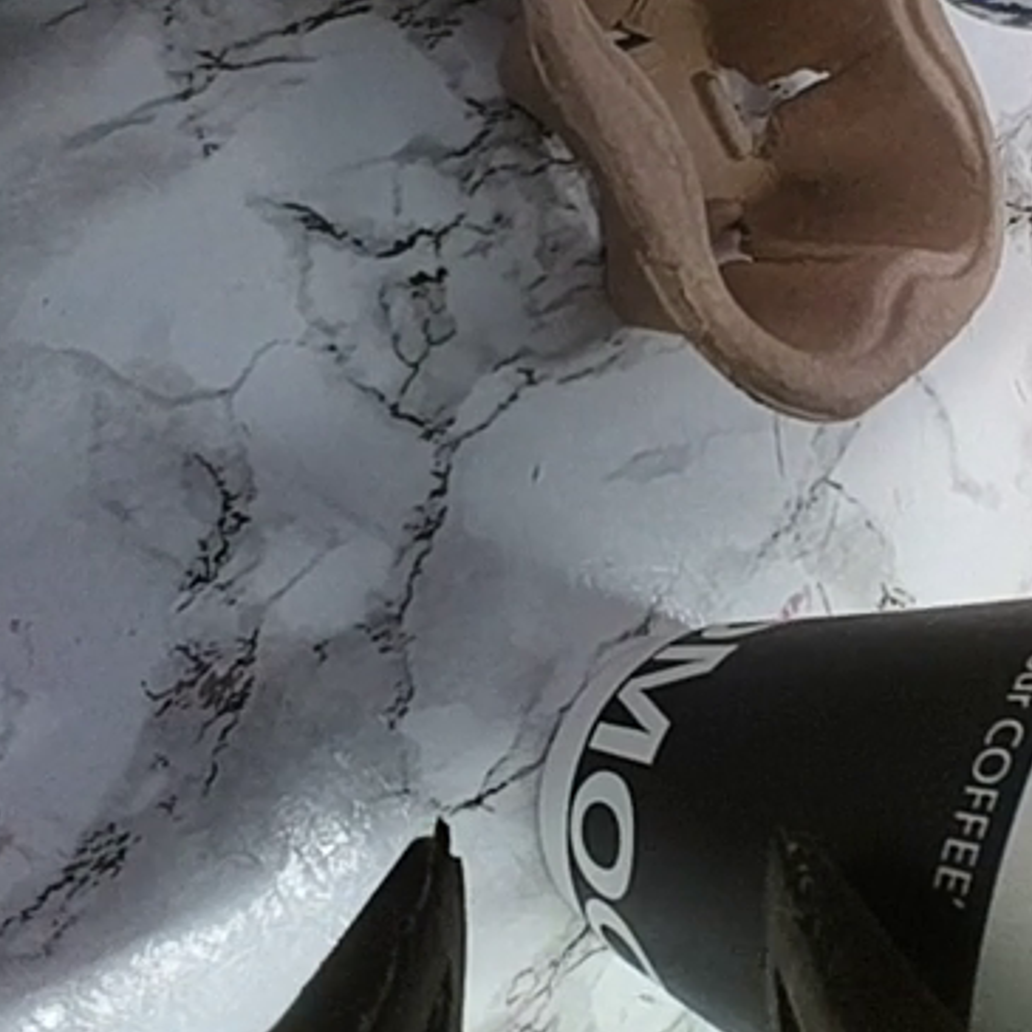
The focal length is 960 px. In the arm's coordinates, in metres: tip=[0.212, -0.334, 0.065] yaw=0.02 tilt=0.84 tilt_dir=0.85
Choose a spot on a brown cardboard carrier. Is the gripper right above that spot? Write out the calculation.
Brown cardboard carrier: at (759, 111)
Going straight down, the gripper lands at: (395, 772)
Gap right in the picture ≈ 0.082 m
Gap up in the picture ≈ 0.127 m
Picture right, in the arm's axes = (cos(yaw), sin(yaw)) = (cos(0.02), sin(0.02)) = (1.000, 0.020)
Picture up, in the arm's axes = (-sin(yaw), cos(yaw)) = (-0.020, 1.000)
Move = gap right × picture right + gap up × picture up = 0.082 × (1.000, 0.020) + 0.127 × (-0.020, 1.000) = (0.079, 0.129) m
Target = tip + move = (0.212, -0.334) + (0.079, 0.129) = (0.291, -0.205) m
Distance to move = √(0.079² + 0.129²) = 0.151 m
Lined up (within 0.02 m)? 0.151 ≥ 0.02, so no
